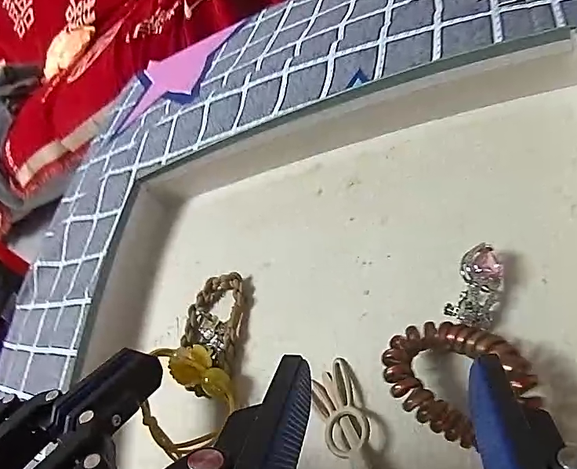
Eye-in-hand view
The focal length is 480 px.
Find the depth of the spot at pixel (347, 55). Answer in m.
0.314 m.
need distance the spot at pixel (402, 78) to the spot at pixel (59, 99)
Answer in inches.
roughly 54.4 in
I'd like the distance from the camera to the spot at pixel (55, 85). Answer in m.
1.431 m from the camera.
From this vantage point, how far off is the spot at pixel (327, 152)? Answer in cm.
It's about 26.6 cm away.
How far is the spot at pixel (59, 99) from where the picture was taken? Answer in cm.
131.9 cm or so.
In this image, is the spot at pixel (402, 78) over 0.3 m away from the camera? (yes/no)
No
